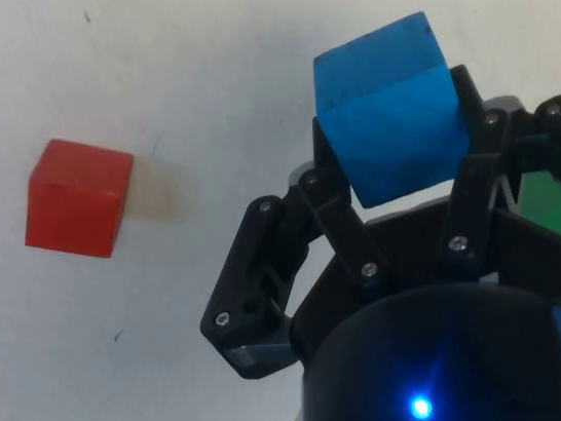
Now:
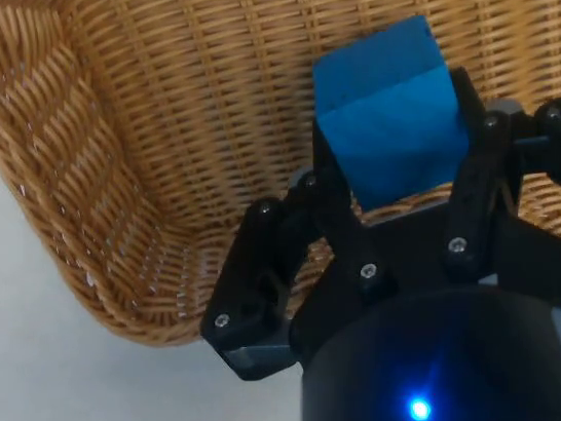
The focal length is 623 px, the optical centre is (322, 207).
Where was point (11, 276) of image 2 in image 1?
out of view
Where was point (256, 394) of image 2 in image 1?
[119, 68]
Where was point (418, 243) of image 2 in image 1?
moved
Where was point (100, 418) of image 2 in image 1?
out of view
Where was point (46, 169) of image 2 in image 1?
out of view
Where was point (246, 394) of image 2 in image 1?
[107, 68]
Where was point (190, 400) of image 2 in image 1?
[42, 73]
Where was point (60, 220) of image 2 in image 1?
out of view
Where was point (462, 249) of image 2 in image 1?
moved
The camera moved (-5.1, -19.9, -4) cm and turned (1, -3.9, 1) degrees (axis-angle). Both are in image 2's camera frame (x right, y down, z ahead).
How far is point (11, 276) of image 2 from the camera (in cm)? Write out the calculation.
Same point in image 1: out of view, so can't triangulate
Estimated depth: about 35.9 cm
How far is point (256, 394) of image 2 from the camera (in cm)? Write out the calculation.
Same point in image 1: (119, 68)
Lens distortion: small
With the camera's turn undone = (119, 68) rotated by (-1, 3.9, -1) degrees = (163, 85)
Parallax in y = 85 - 394 = -309 px
Pixels from centre = 85 - 207 = -122 px
Depth = (focal length * move down - pixels from centre * move ahead) / parallax = (623 * (-19.9) - (-122) * (-4)) / (-309) = (-12397.7 - 488) / (-309) = -12885.7 / (-309) = 41.7 cm
